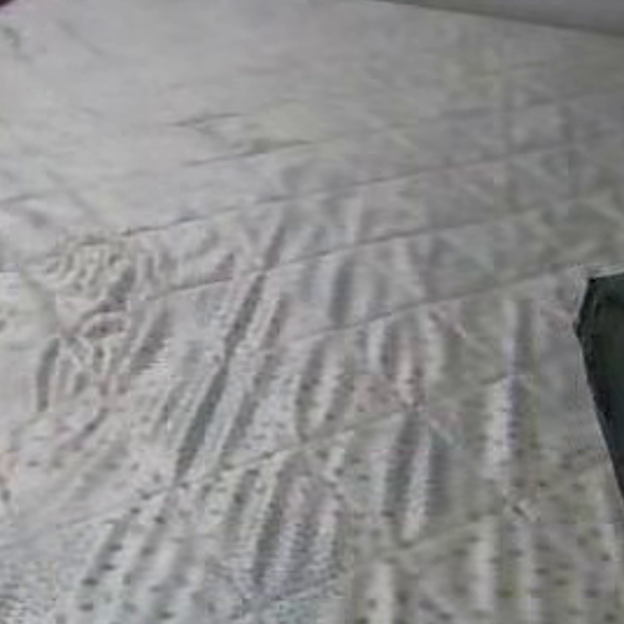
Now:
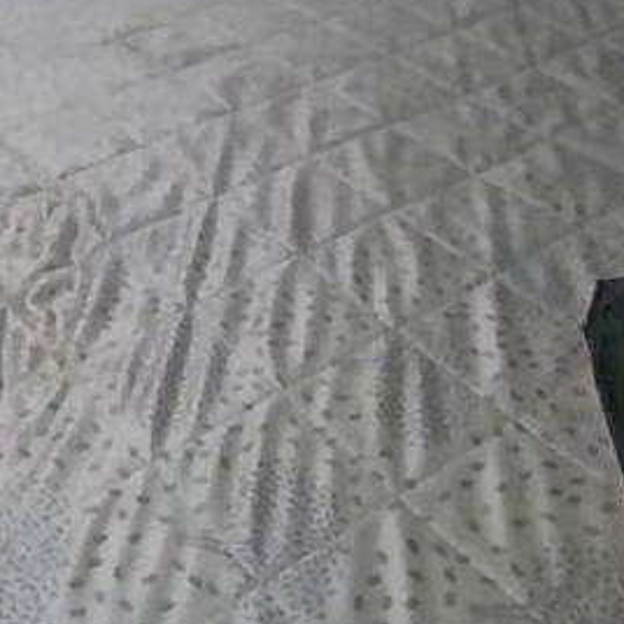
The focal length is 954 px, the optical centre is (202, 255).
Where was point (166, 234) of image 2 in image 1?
[214, 295]
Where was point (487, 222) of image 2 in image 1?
[514, 327]
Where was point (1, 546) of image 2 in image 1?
[25, 540]
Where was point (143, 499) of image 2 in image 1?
[159, 519]
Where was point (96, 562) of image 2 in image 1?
[109, 567]
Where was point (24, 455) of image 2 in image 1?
[58, 466]
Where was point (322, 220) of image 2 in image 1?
[359, 303]
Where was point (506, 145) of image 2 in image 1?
[541, 262]
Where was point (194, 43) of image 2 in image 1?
[264, 134]
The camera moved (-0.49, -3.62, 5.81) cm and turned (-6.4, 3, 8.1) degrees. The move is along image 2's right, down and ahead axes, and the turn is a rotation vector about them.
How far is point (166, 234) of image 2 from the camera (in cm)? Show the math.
Same point in image 1: (214, 295)
Lens distortion: small
With the camera's turn undone = (214, 295) rotated by (6.4, -3, -8.1) degrees = (162, 190)
Parallax in y = 190 - 234 = -44 px
Pixels from centre = 190 - 255 = -65 px
Depth = (focal length * move down - pixels from centre * move ahead) / parallax = (954 * (-3.62) - (-65) * 5.81) / (-44) = (-3453.48 - (-377.65)) / (-44) = -3075.83 / (-44) = 69.9 cm
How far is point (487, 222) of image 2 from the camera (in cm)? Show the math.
Same point in image 1: (514, 327)
Lens distortion: small
With the camera's turn undone = (514, 327) rotated by (6.4, -3, -8.1) degrees = (459, 180)
Parallax in y = 180 - 222 = -42 px
Pixels from centre = 180 - 255 = -75 px
Depth = (focal length * move down - pixels from centre * move ahead) / parallax = (954 * (-3.62) - (-75) * 5.81) / (-42) = (-3453.48 - (-435.75)) / (-42) = -3017.73 / (-42) = 71.9 cm
